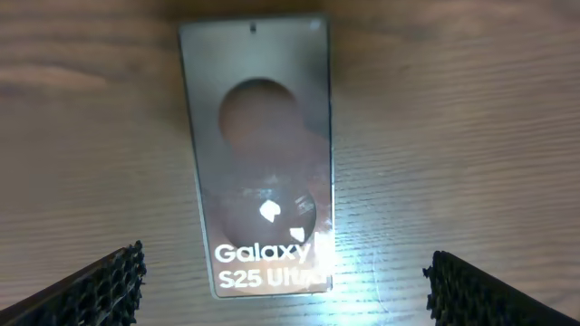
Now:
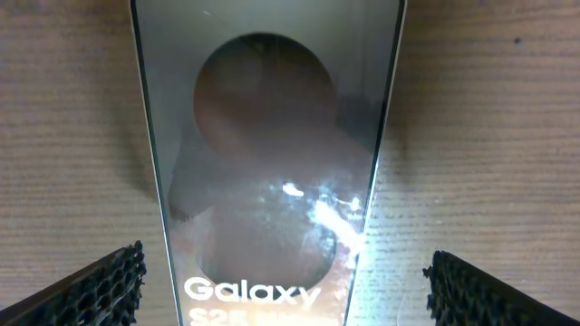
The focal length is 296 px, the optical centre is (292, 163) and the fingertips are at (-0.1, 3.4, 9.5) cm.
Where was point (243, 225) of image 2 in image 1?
[253, 203]
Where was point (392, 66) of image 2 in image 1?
[330, 87]
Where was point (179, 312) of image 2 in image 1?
[212, 275]
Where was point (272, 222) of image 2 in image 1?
[272, 200]
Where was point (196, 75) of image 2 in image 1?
[218, 107]
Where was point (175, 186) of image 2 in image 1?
[209, 178]
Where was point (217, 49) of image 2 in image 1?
[230, 90]
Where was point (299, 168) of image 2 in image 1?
[287, 161]
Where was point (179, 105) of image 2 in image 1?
[210, 124]
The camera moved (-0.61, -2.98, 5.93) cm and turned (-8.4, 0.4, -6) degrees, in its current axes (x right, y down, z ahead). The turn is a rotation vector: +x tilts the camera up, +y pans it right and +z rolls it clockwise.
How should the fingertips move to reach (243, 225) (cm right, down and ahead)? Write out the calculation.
Same point in image 1: (253, 203)
Lens distortion: small
Corrected for the turn = (253, 203) rotated by (8.4, -0.4, 6) degrees = (250, 155)
Disparity in y = 155 - 225 = -70 px
Pixels from centre = 155 - 163 = -8 px
Depth = (focal length * move down - pixels from centre * move ahead) / disparity = (296 * (-2.98) - (-8) * 5.93) / (-70) = (-882.08 - (-47.44)) / (-70) = -834.64 / (-70) = 11.9 cm
Right of the camera = (x - centre x) * depth / focal length = (243 - 292) * 11.9 / 296 = -2.0 cm
Down from the camera = (y - centre y) * depth / focal length = (225 - 163) * 11.9 / 296 = 2.5 cm
From the fingertips = (right, down, depth) - fingertips = (-2.0, 2.5, 11.9) - (-0.1, 3.4, 9.5) = (-1.9, -0.9, 2.4) cm
Between the fingers? no
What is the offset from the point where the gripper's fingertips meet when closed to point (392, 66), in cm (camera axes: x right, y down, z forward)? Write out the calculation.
Same point in image 1: (330, 87)
Lens distortion: small
Corrected for the turn = (330, 87) rotated by (8.4, -0.4, 6) degrees = (340, 43)
Disparity in x = 340 - 392 = -52 px
Pixels from centre = 340 - 292 = 48 px
Depth = (focal length * move right - pixels from centre * move ahead) / disparity = (296 * (-0.61) - 48 * 5.93) / (-52) = (-180.56 - 284.64) / (-52) = -465.2 / (-52) = 8.9 cm
Right of the camera = (x - centre x) * depth / focal length = (392 - 292) * 8.9 / 296 = 3.0 cm
Down from the camera = (y - centre y) * depth / focal length = (66 - 163) * 8.9 / 296 = -2.9 cm
From the fingertips = (right, down, depth) - fingertips = (3.0, -2.9, 8.9) - (-0.1, 3.4, 9.5) = (3.1, -6.3, -0.6) cm
Between the fingers? no
